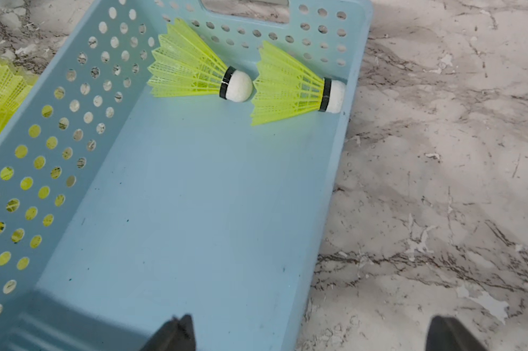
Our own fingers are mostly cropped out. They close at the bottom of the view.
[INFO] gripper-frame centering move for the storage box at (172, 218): Left by 0.100 m; down by 0.087 m
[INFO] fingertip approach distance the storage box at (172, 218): 0.158 m
